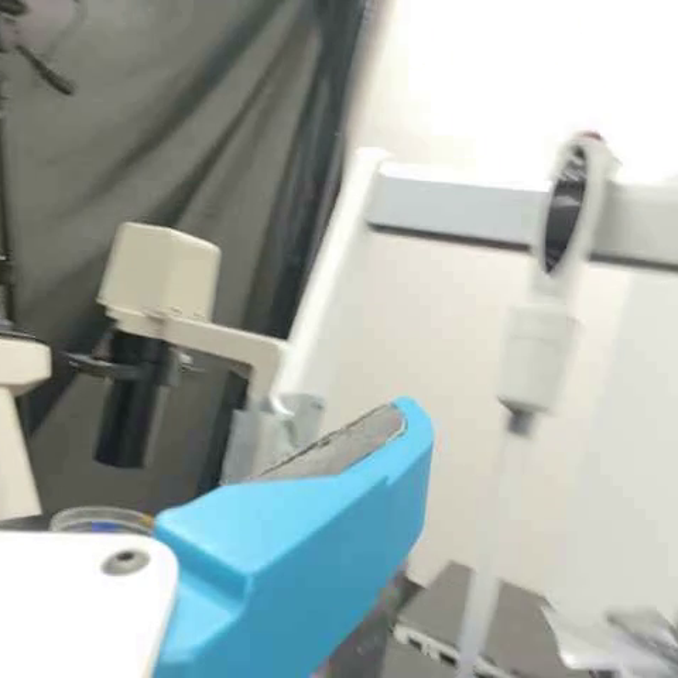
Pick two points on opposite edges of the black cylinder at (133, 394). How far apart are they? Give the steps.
Physical span ≈ 11.2 cm
Edges: (123, 468), (141, 338)
Span in pixels = √((141 - 123)² + (468 - 338)²) = 131 px
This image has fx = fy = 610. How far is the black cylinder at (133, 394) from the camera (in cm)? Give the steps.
Depth = focal length × physical span / span in pixels = 610 × 11.2 / 131 = 52.2 cm
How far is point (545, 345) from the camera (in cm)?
34.3
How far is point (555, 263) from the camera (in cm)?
34.8
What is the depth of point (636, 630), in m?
0.369
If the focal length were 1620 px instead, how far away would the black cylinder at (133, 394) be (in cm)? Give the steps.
Depth = focal length × physical span / span in pixels = 1620 × 11.2 / 131 = 138.5 cm
